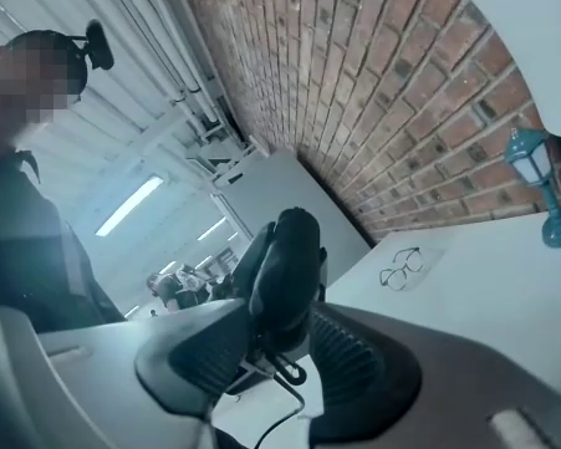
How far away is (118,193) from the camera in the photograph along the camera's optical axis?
2.14 meters

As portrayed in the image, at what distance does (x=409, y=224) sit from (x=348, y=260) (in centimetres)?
42.5

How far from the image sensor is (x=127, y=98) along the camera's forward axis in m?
1.23

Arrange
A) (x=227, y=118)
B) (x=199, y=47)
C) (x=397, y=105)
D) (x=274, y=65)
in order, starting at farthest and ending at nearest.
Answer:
(x=227, y=118) > (x=199, y=47) > (x=274, y=65) > (x=397, y=105)

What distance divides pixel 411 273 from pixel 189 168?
3.16 m

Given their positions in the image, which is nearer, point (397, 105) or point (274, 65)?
point (397, 105)

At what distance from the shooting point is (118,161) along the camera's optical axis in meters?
1.67

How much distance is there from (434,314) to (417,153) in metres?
0.38

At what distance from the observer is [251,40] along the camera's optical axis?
58.9 centimetres

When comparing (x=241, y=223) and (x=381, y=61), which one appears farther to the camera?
(x=241, y=223)

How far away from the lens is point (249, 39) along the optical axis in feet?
1.95

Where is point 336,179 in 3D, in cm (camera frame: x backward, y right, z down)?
(-96.7, 30.2, -23.9)

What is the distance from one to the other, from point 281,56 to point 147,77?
1.51 metres

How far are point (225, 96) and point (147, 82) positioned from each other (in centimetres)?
78.2

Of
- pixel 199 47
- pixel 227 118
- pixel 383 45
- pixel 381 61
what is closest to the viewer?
pixel 383 45

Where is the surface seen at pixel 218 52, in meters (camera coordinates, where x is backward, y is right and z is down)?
(-0.960, -0.436, -1.169)

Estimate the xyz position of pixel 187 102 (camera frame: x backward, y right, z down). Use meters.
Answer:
(-1.389, -0.847, -1.081)

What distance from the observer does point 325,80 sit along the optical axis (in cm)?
48.8

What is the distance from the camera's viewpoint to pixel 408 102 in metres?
0.32

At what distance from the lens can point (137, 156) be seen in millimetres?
1661

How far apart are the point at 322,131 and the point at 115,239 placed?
4073mm

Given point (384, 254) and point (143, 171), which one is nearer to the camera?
point (384, 254)

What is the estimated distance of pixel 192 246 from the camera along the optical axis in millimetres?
3948
